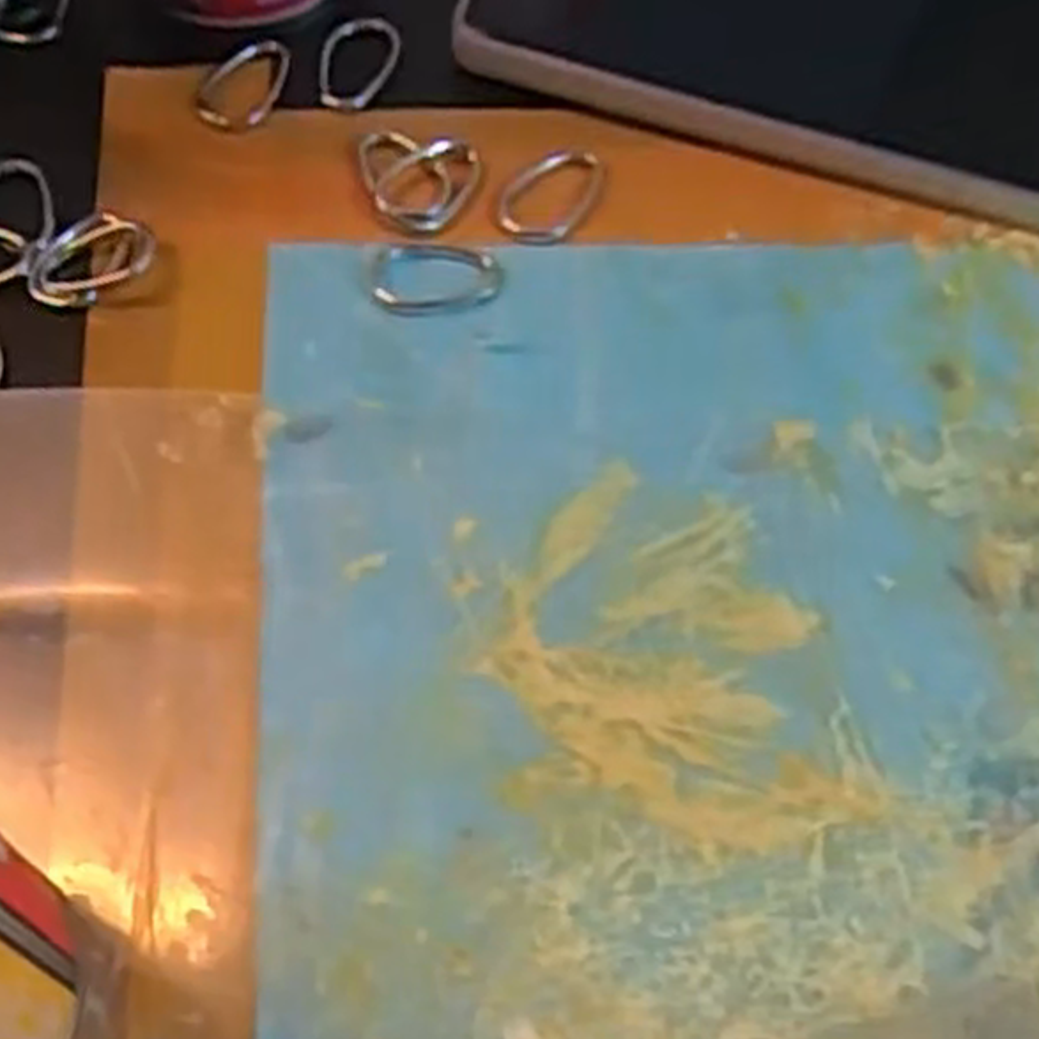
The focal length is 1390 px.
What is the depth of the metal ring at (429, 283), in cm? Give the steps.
Edge pixels: (368, 279), (505, 279)
True span ≈ 3.1 cm
Span in pixels = 505 - 368 = 137 px
Distance from the camera = focal length · true span / span in pixels = 1390 · 3.1 / 137 = 31.5 cm
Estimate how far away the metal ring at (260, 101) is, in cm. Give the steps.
Edge pixels: (196, 87), (285, 87)
True span ≈ 2.2 cm
Span in pixels = 285 - 196 = 89 px
Distance from the camera = focal length · true span / span in pixels = 1390 · 2.2 / 89 = 34.4 cm
